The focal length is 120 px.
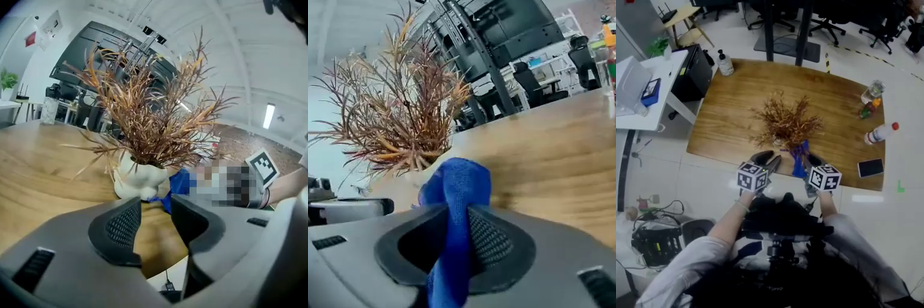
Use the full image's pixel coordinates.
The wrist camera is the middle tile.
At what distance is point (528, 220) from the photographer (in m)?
0.070

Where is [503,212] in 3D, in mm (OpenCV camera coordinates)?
(31, 45, 85)

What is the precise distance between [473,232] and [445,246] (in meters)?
0.030

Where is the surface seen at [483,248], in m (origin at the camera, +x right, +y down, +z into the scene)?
(0.016, 0.073, 0.082)

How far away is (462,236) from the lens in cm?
9.8

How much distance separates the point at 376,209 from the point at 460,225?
95 millimetres

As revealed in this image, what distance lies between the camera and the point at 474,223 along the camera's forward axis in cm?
9.2

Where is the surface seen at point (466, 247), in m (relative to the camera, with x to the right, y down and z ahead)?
(0.004, 0.085, 0.096)

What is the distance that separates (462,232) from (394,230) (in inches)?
2.41

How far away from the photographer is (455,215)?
0.101 metres

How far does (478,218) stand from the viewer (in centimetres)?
8.7

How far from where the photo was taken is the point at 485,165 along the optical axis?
26.0 centimetres

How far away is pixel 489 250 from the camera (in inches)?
2.90

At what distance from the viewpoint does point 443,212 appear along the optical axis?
9.5cm

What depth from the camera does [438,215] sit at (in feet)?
0.284
